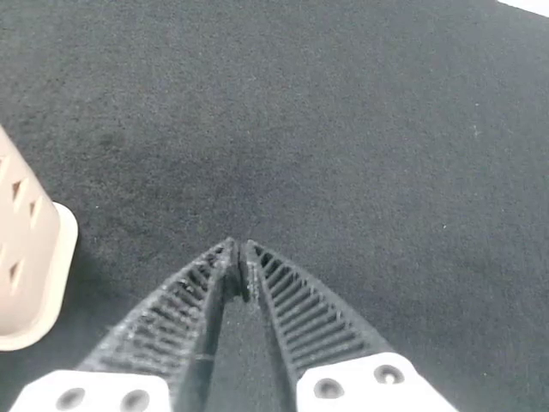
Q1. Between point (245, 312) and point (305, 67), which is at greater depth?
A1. Point (305, 67)

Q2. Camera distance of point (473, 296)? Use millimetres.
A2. 218 mm

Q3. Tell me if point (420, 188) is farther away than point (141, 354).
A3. Yes

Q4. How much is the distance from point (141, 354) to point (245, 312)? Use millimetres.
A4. 117 mm

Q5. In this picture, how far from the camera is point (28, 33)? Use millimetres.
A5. 257 mm

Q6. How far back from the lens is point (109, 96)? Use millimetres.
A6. 243 mm

